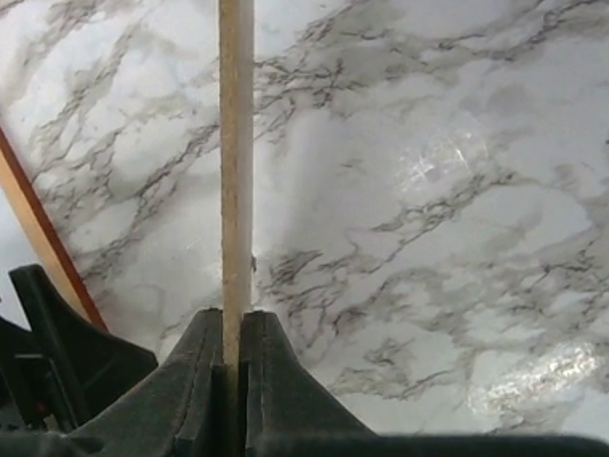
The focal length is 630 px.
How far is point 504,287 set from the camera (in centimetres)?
43.4

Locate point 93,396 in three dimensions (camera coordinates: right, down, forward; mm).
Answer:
(-124, 99, 360)

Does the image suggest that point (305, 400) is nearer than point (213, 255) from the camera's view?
Yes

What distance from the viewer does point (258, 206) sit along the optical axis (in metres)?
0.462

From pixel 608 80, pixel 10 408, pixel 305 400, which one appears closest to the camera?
pixel 305 400

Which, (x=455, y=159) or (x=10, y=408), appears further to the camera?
(x=455, y=159)

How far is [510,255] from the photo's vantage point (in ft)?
1.423

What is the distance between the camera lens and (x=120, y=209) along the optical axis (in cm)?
47.9

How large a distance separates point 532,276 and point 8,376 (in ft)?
1.096

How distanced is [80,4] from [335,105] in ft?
0.727

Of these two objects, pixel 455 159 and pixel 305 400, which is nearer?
pixel 305 400

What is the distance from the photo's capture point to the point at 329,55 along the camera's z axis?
458 millimetres

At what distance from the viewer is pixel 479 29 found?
44.3 centimetres

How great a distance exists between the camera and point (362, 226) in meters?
0.450

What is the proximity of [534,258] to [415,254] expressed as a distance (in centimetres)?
7.8

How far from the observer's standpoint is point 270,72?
0.464 metres

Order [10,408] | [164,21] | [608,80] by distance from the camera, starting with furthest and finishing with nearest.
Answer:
[164,21] > [608,80] > [10,408]

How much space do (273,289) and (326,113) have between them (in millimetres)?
133

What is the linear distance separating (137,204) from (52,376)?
0.168 metres

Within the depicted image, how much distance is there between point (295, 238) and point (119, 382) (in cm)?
15.9

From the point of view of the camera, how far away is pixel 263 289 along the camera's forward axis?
45.9 cm

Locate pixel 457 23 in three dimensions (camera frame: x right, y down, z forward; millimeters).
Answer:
(106, -142, 445)

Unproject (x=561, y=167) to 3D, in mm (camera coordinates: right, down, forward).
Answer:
(171, -41, 431)
